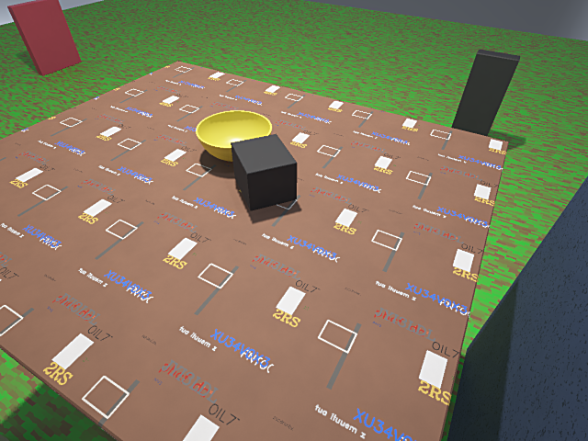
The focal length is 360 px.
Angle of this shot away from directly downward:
47°
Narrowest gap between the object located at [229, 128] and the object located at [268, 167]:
1.3 cm
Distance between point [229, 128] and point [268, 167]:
23.4 cm
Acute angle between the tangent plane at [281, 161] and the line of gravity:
88°
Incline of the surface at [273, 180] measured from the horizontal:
90°
